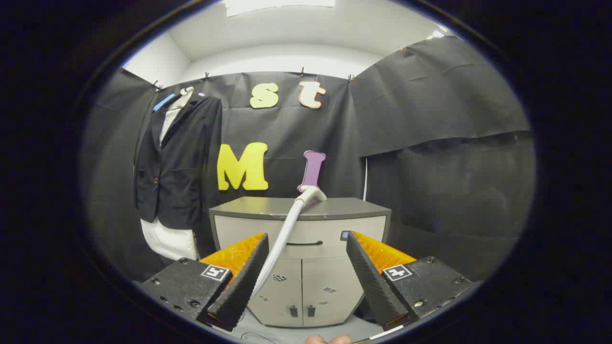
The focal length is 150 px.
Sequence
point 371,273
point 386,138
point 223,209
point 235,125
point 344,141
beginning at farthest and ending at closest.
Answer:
1. point 344,141
2. point 235,125
3. point 386,138
4. point 223,209
5. point 371,273

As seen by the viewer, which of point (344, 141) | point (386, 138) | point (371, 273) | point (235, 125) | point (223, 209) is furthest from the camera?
point (344, 141)

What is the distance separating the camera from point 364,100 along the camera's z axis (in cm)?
86.6

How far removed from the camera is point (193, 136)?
44.0 centimetres

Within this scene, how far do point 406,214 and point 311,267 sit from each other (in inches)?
21.30

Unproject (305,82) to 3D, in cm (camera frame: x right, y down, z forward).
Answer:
(-3.9, -78.2, 94.8)

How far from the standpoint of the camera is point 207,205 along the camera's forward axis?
0.43 metres

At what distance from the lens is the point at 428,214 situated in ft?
1.67

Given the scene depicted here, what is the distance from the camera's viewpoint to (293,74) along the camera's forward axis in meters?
0.95

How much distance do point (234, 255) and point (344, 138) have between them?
3.382ft

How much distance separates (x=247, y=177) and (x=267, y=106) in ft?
1.78

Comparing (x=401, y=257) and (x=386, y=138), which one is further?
(x=386, y=138)

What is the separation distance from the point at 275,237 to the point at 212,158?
15.27 inches

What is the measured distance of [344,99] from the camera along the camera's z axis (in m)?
1.01

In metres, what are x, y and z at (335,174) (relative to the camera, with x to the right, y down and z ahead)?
(0.170, 0.000, 1.028)

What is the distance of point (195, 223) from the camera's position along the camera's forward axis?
15.58 inches

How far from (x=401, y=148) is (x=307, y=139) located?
0.58 m

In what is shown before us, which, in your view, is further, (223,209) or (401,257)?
(223,209)

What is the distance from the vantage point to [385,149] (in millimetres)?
748

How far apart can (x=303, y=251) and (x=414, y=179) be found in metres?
0.59

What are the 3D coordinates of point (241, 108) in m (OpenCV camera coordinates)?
(-0.455, -0.501, 0.858)

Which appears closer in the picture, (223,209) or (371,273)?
(371,273)

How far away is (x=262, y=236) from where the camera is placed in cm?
13.0
